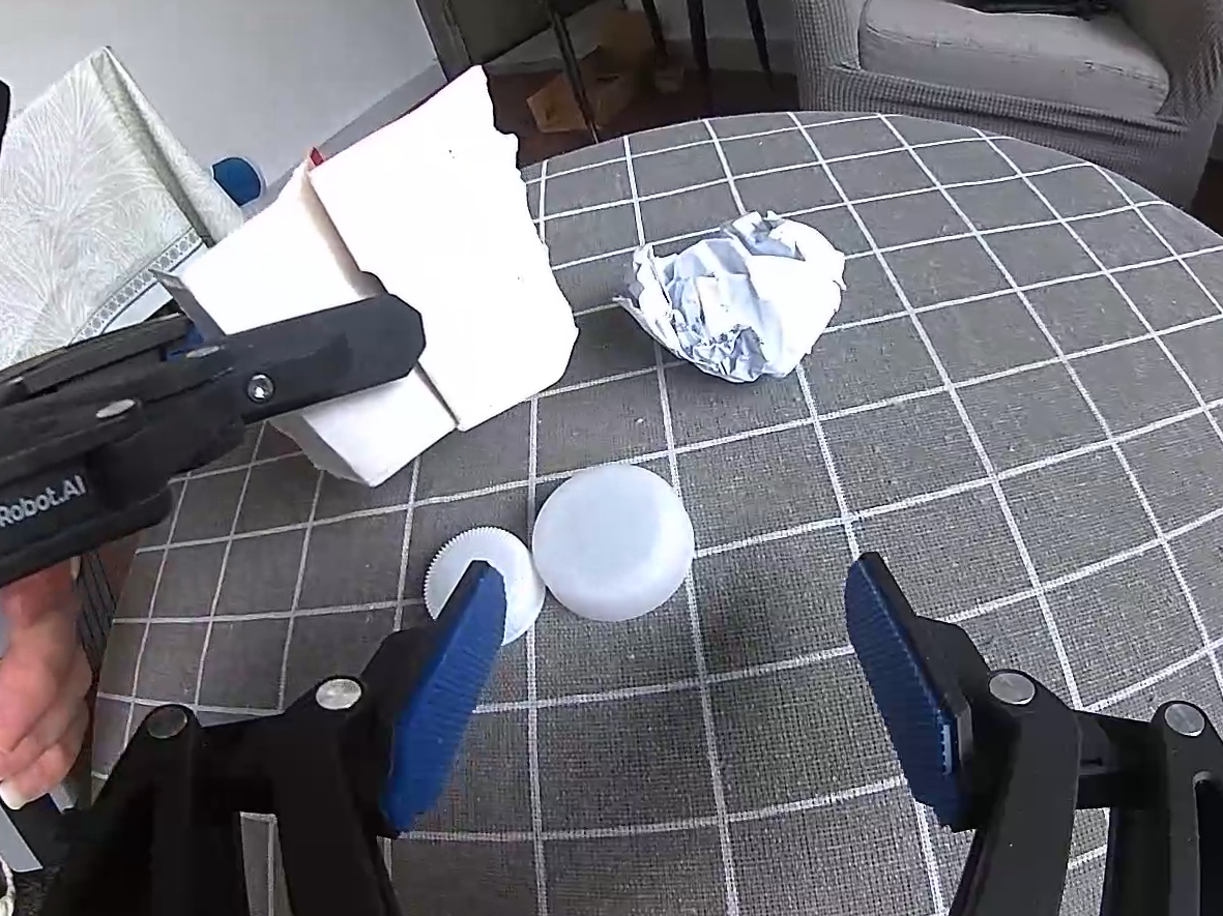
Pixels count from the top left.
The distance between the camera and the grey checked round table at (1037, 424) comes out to 155 mm.
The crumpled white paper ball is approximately 57 mm in width.
